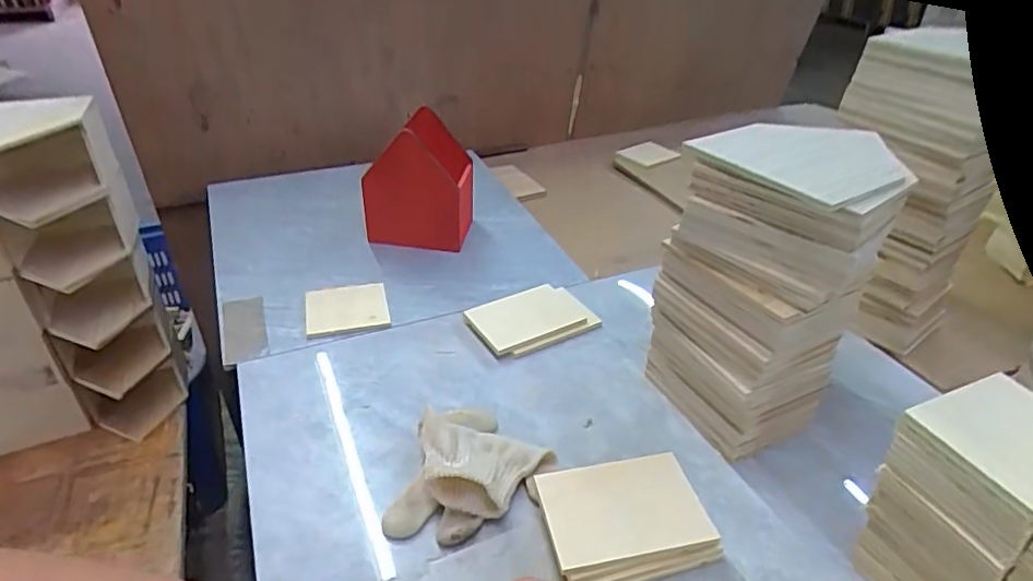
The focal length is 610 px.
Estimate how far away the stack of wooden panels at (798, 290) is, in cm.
49.4
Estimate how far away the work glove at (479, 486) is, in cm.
46.8
